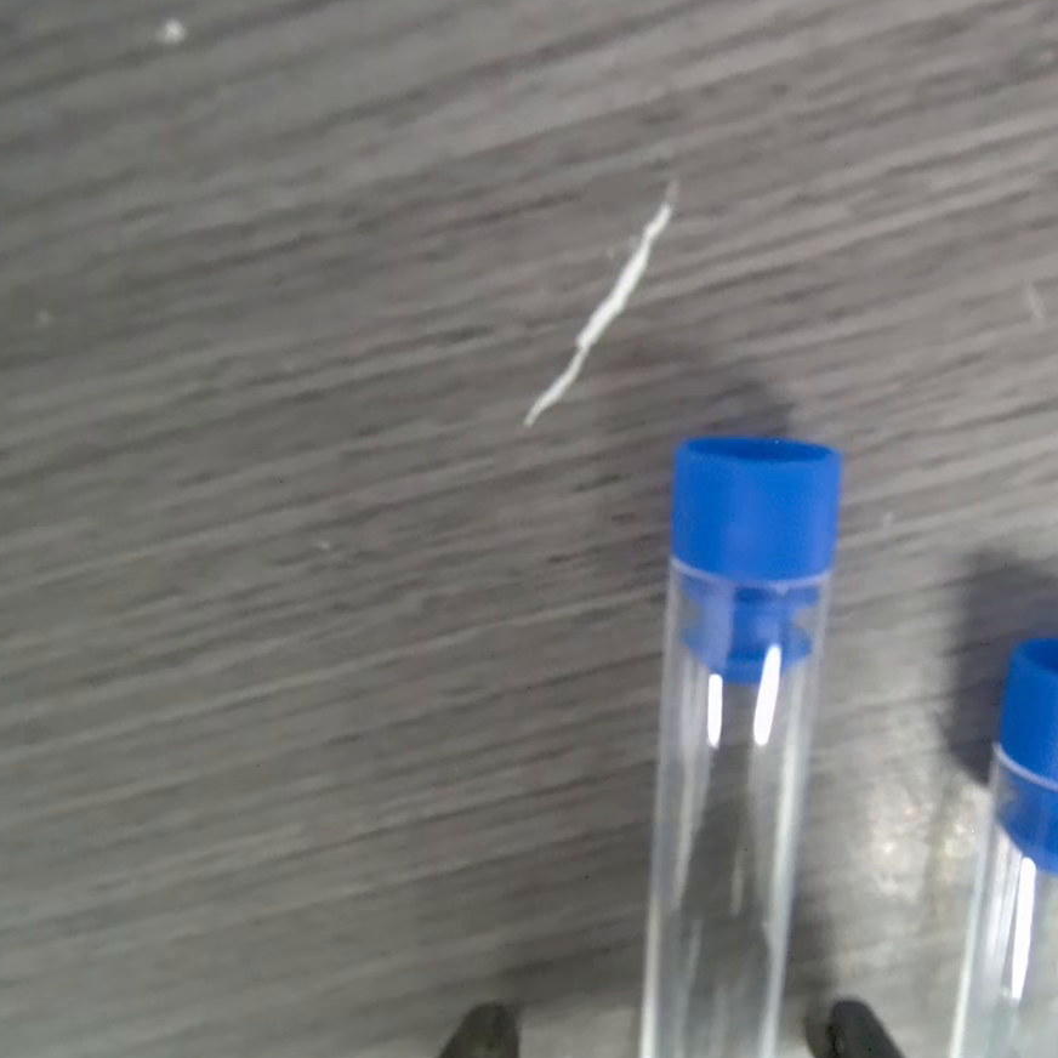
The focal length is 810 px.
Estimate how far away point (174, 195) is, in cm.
7.6
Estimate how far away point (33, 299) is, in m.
0.078
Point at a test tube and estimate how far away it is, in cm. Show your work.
Location: (690, 1056)
Edges: (652, 889), (791, 899)
Size in pixels = √((791 − 652)² + (899 − 889)²) = 139 px
True size ≈ 1.6 cm
Distance = focal length × true size / size in pixels = 810 × 1.6 / 139 = 9.3 cm
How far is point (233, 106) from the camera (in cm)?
7.4
